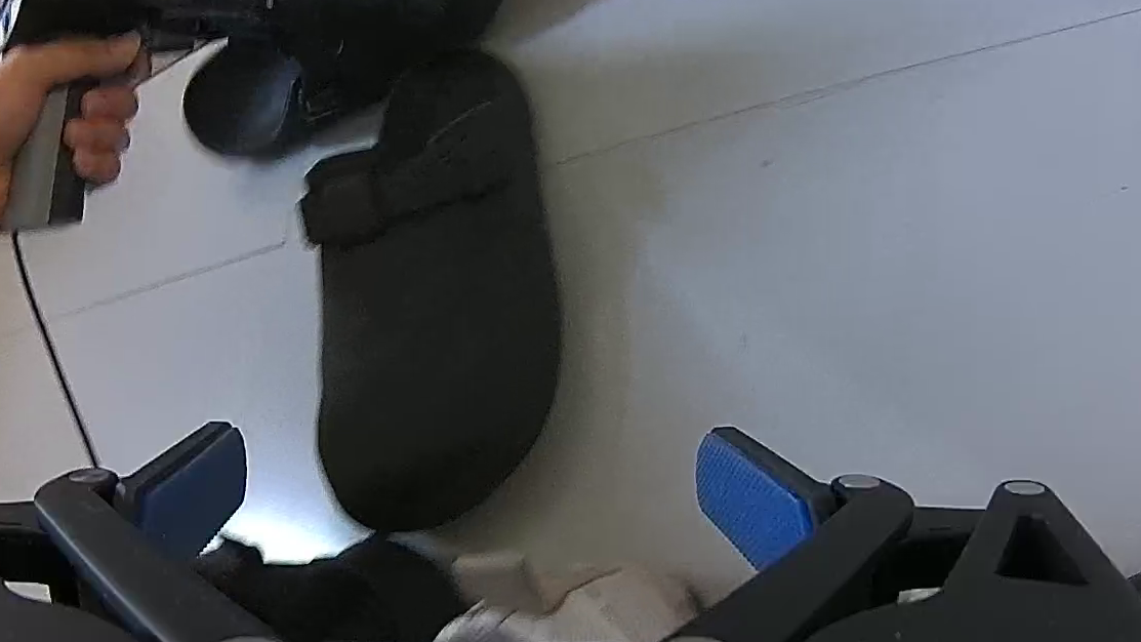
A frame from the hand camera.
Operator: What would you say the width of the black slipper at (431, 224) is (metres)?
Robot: 0.112 metres
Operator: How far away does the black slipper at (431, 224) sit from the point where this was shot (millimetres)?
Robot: 358 millimetres
